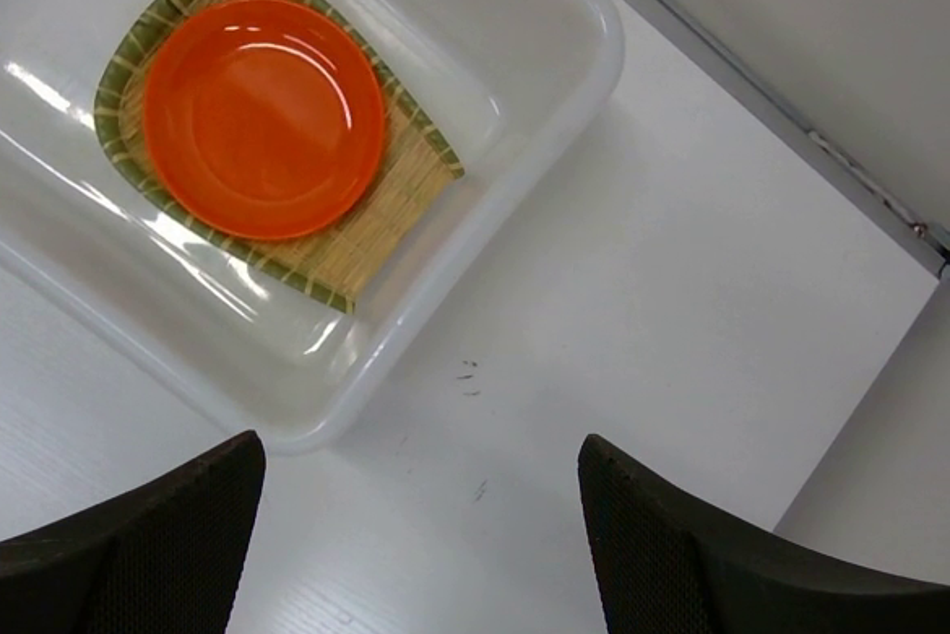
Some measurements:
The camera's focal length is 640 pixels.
Question: Test item: indicate whether the tan woven tray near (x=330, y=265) is located left or right of the gripper.
Answer: left

Question: How much approach distance remains between the fingertips and the orange plate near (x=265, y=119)? No need to be exact.
Answer: 12 in

Question: what's the side-to-side gap from the fingers to the orange plate
No need to be exact.
Answer: 4 in to the left

Question: After a 20 in push forward along its pointing axis, is the end effector still shy of the tan woven tray? Return a boolean.
Answer: false

